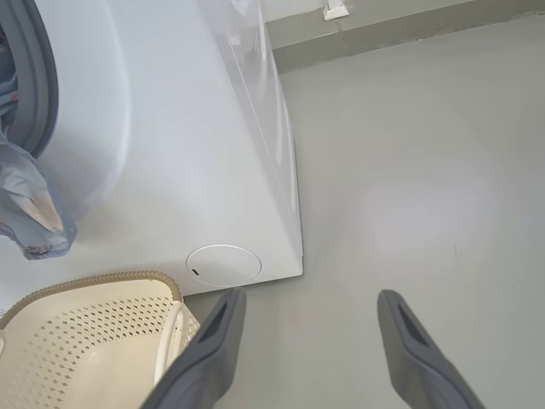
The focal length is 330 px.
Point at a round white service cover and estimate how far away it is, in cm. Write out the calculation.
Position in the image: (224, 265)
Edges: (186, 266), (260, 266)
Size in pixels = 260 - 186 = 74 px
Actual size ≈ 10.6 cm
Depth = focal length × actual size / size in pixels = 330 × 10.6 / 74 = 47.3 cm
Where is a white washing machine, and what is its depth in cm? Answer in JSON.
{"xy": [173, 156], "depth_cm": 32.6}
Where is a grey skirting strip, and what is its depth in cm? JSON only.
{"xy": [410, 31], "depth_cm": 85.1}
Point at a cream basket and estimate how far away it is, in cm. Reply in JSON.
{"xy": [71, 367], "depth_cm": 50.4}
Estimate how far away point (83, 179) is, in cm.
35.5
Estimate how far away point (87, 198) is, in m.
0.371
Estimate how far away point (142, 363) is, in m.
0.499
